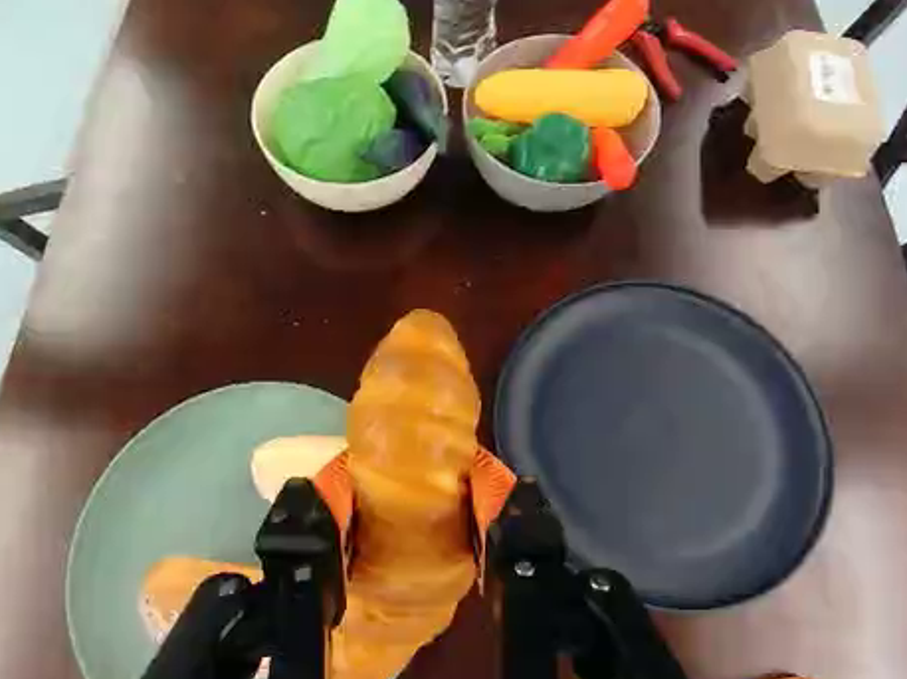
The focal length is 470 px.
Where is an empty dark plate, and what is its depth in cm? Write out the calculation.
Pixel: (666, 442)
Endpoints: (565, 299), (779, 581)
Apparent span = sqrt((779 - 565)**2 + (581 - 299)**2) = 354 px
Physical span ~ 25.7 cm
Depth = focal length * physical span / apparent span = 470 * 25.7 / 354 = 34.1 cm
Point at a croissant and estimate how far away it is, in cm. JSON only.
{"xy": [414, 416], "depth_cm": 15.9}
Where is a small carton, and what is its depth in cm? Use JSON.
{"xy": [814, 105], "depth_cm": 39.2}
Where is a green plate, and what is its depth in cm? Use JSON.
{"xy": [119, 561], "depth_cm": 34.3}
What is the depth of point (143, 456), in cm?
36.0
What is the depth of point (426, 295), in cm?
41.6
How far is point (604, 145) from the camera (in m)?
0.368
